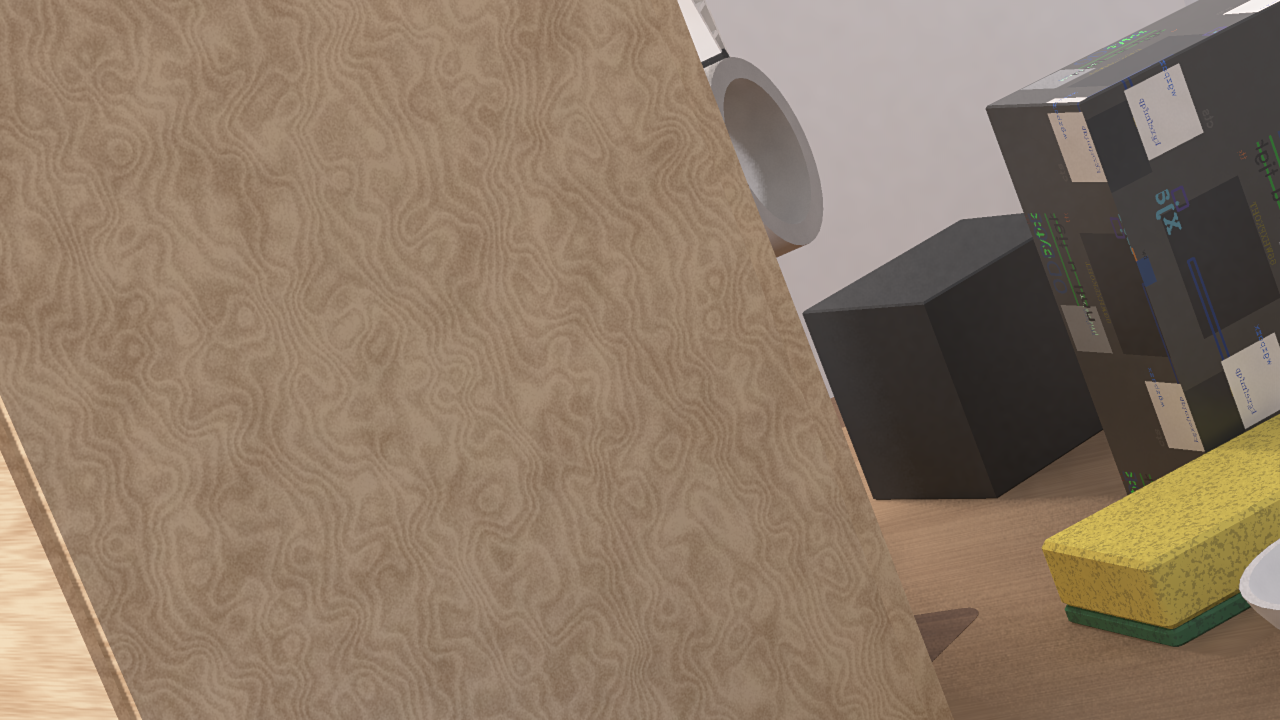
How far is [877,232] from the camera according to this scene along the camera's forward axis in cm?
479.2

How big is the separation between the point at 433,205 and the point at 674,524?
122 millimetres

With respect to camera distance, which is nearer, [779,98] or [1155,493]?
[1155,493]

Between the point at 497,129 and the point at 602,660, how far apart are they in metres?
0.15

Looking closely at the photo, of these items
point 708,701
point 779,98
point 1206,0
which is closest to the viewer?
point 708,701

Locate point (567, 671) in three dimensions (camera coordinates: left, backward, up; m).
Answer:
(0.020, -1.063, -0.088)

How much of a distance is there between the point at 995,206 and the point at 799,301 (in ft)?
0.95

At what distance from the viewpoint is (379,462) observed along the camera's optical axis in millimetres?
1027

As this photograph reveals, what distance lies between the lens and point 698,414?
1.10 meters

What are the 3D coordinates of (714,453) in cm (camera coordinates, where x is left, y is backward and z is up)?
(-2.2, -110.0, -2.7)

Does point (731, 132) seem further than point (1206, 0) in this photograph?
Yes

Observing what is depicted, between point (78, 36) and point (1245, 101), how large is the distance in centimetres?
46.5

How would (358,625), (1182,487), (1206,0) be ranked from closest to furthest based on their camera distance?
(358,625) < (1182,487) < (1206,0)

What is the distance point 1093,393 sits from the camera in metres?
1.33

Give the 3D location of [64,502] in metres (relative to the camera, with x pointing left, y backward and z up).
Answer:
(0.148, -0.966, -0.037)

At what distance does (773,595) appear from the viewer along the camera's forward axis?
1111 millimetres

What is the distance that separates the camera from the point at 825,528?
1125mm

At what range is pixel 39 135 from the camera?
0.97m

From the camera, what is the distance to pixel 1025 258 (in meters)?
1.43

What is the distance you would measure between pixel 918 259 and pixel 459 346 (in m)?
0.45

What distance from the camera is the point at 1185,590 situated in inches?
46.95

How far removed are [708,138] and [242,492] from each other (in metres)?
0.20
